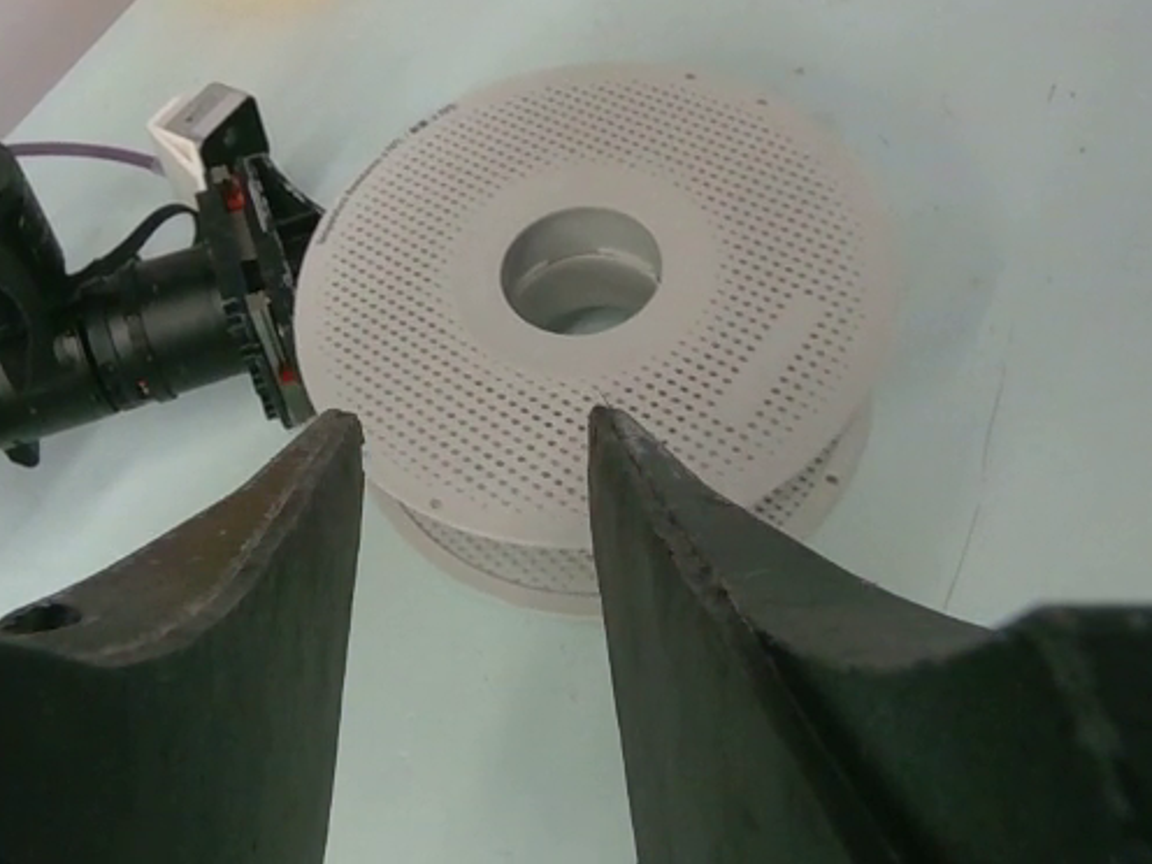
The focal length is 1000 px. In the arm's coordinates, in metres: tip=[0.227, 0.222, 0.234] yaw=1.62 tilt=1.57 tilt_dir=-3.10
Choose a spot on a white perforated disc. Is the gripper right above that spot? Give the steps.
White perforated disc: at (637, 184)
Where the gripper would land: (757, 785)
Gap right in the image: about 0.004 m
Gap up in the image: about 0.190 m
Image right, in the arm's axes = (cos(yaw), sin(yaw)) = (cos(1.62), sin(1.62)) = (-0.049, 0.999)
Image up, in the arm's axes = (-sin(yaw), cos(yaw)) = (-0.999, -0.049)
Move = gap right * image right + gap up * image up = 0.004 * (-0.049, 0.999) + 0.190 * (-0.999, -0.049) = (-0.190, -0.005) m
Target = tip + move = (0.227, 0.222) + (-0.190, -0.005) = (0.037, 0.217) m
Distance to move = sqrt((-0.190)^2 + (-0.005)^2) = 0.190 m
Lined up (within 0.02 m)? 0.190 >= 0.02, so no
